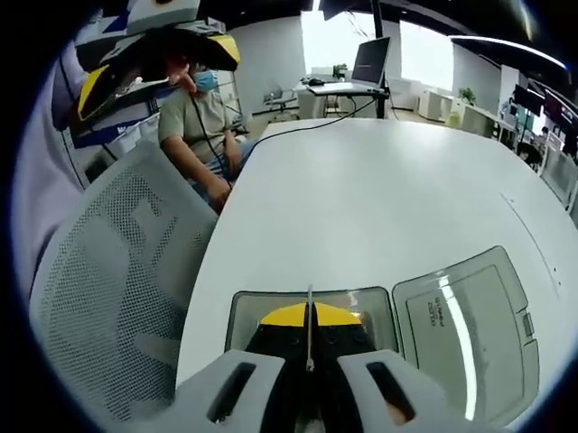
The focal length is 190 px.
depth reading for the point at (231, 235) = 24 cm
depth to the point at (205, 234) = 25 cm
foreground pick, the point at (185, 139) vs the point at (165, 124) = The point at (165, 124)
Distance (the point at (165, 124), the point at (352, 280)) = 93 cm
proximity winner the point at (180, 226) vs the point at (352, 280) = The point at (352, 280)
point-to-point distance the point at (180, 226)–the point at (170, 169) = 8 cm
